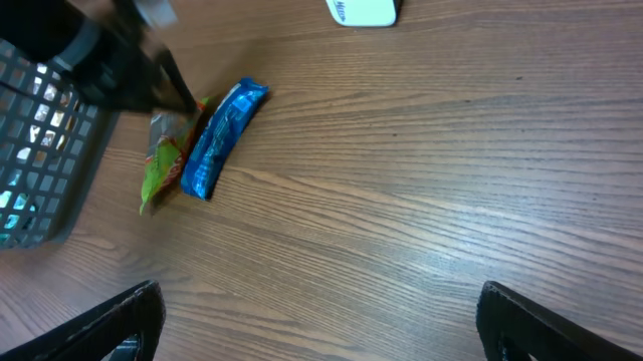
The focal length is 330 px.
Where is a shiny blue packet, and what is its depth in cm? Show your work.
Position in the image: (219, 136)
Edge pixels: (190, 194), (251, 81)
Apparent size = sqrt((251 - 190)^2 + (194 - 81)^2) = 128 px
True size: about 18.6 cm
Distance from the camera = focal length * true size / apparent size = 330 * 18.6 / 128 = 48.0 cm
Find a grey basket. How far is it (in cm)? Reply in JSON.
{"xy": [56, 129], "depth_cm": 54.4}
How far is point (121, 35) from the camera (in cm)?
30.7
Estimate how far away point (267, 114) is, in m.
0.468
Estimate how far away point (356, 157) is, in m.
0.389
